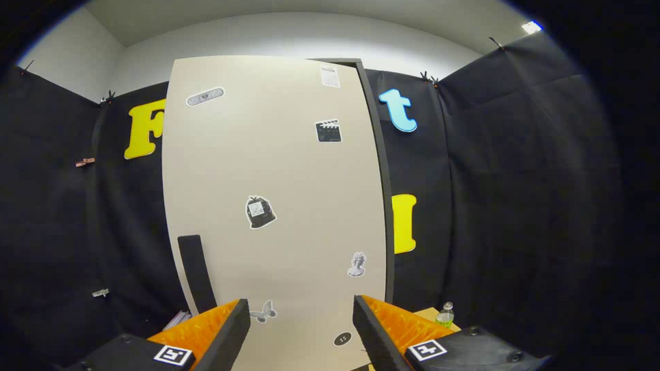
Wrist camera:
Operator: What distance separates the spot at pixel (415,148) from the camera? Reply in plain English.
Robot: It's about 98.1 centimeters away.
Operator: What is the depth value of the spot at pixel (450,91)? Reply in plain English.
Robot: It's 96.5 centimeters away.
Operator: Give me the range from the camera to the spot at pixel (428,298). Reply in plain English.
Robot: Somewhere near 93.1 centimeters.
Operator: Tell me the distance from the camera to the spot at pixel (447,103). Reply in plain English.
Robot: Roughly 99.8 centimeters.
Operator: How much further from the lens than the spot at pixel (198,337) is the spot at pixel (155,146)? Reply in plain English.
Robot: 68.0 centimeters more distance.
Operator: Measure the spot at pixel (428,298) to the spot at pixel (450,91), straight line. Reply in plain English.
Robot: It comes to 121.3 centimeters.
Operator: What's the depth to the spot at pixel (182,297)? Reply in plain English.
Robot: Approximately 66.0 centimeters.
